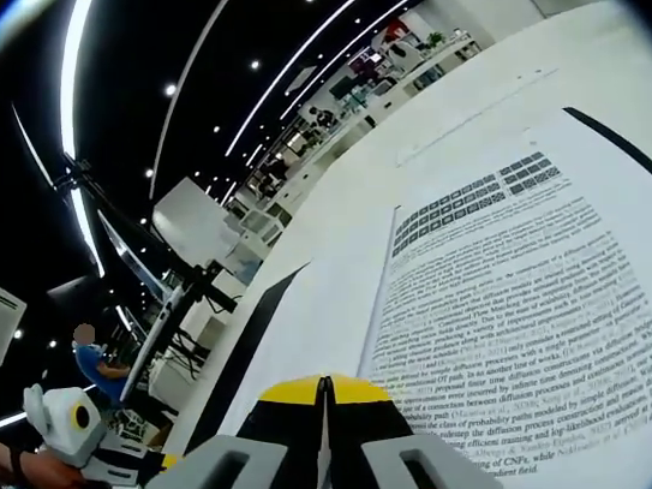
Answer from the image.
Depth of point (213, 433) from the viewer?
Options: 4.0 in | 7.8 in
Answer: 7.8 in
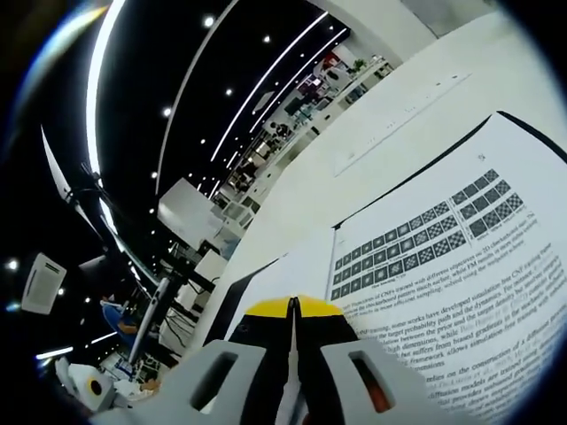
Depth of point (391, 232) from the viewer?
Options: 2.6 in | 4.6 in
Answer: 4.6 in
